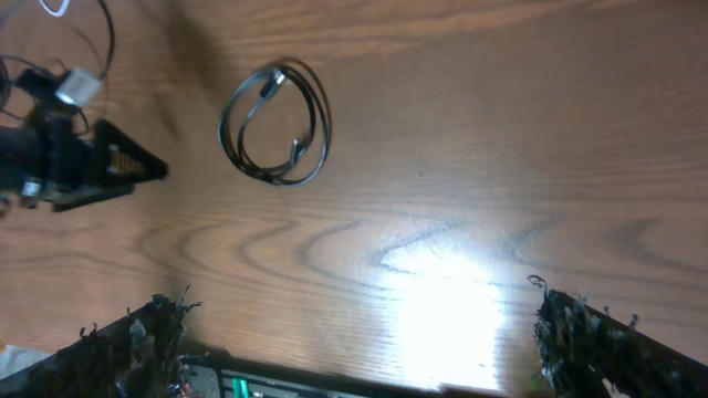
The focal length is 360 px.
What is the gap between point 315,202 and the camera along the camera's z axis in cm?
42.8

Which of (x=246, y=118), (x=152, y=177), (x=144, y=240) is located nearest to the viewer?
(x=152, y=177)

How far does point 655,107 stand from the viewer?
29.1 centimetres

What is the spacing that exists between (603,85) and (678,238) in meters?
0.143

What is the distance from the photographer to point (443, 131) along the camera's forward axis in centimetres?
35.9

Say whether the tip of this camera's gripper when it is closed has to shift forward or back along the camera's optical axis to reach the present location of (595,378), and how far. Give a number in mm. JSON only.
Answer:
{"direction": "back", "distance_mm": 28}

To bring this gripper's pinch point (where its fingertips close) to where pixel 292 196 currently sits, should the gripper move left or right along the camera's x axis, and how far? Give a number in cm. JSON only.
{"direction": "left", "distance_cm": 7.0}

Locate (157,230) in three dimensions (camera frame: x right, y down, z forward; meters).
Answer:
(-0.292, 0.051, 0.541)

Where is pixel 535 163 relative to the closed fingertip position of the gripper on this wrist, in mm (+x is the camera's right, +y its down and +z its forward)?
(172, -67, 237)

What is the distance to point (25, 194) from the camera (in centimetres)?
30.7

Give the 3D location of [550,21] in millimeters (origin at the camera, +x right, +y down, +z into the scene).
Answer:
(174, -153, 310)

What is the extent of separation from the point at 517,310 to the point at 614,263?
0.096 metres

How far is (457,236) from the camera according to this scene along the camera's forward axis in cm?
37.0

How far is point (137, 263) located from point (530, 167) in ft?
1.894

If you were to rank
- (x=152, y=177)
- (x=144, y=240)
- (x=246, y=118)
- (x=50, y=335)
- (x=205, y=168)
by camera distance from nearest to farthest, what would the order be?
1. (x=152, y=177)
2. (x=246, y=118)
3. (x=205, y=168)
4. (x=144, y=240)
5. (x=50, y=335)

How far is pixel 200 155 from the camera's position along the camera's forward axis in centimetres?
48.6

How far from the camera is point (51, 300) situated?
687mm

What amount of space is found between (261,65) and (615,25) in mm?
353

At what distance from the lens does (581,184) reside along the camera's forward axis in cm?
32.0

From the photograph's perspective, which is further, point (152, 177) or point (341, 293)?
point (341, 293)

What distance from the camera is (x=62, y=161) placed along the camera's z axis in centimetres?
30.3

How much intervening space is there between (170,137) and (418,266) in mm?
380

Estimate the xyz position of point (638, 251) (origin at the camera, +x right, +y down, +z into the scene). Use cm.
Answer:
(25.2, 4.8, 31.0)

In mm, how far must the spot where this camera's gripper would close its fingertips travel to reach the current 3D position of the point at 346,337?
372

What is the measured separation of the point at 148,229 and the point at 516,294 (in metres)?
0.515

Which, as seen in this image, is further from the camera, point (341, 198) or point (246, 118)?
point (246, 118)

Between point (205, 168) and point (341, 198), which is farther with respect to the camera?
point (205, 168)
